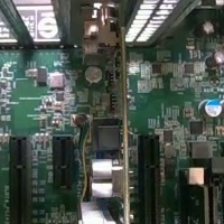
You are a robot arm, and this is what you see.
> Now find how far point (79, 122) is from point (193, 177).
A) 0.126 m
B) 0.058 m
B
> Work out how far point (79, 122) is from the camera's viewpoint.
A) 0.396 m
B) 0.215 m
B
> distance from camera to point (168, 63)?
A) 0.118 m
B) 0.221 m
B
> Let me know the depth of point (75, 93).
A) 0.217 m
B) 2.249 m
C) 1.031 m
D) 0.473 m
A
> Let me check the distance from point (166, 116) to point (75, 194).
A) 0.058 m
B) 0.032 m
A
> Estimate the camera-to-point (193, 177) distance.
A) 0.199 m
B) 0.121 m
A
